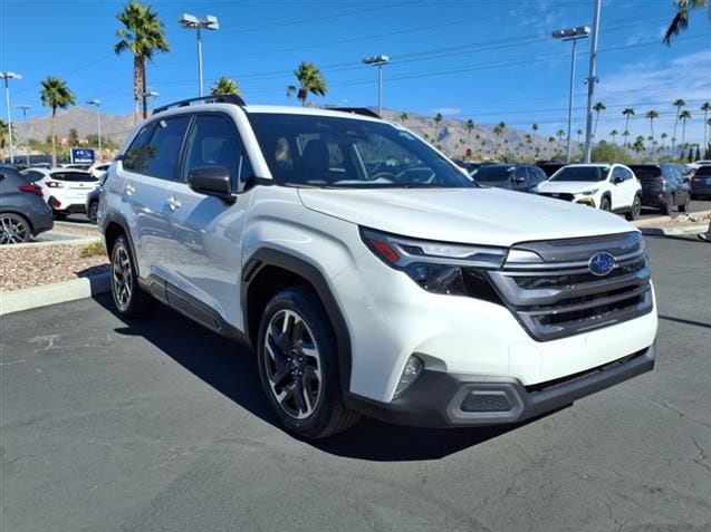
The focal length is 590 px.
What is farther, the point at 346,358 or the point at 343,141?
the point at 343,141

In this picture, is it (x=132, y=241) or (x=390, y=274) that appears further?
(x=132, y=241)

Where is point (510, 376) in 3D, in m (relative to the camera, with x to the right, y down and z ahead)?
(0.67, 0.48, 2.55)

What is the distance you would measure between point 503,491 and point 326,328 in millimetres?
1148

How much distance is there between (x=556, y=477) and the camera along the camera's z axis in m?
2.90

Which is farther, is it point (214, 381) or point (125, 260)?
point (125, 260)

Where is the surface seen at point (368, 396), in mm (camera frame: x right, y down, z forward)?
(61, 595, 2677)

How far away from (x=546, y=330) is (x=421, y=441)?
41.7 inches

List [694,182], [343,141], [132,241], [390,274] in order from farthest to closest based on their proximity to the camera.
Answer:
[694,182], [132,241], [343,141], [390,274]

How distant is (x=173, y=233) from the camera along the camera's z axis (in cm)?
436

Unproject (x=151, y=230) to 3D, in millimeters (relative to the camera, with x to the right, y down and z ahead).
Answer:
(-1661, -291, 4779)

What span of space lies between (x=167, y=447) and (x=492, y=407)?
1.81 m

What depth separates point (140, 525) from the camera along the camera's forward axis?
259 cm

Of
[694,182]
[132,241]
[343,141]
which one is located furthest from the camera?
[694,182]

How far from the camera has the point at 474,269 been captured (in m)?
2.54

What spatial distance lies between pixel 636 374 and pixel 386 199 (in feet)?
5.22

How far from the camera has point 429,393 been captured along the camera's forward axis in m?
2.55

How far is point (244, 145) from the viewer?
3.70m

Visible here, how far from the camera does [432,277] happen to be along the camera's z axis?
100 inches

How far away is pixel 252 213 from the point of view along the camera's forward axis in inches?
136

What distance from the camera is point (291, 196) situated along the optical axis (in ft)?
10.6

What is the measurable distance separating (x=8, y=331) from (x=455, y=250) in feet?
15.3

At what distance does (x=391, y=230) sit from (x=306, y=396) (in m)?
1.09
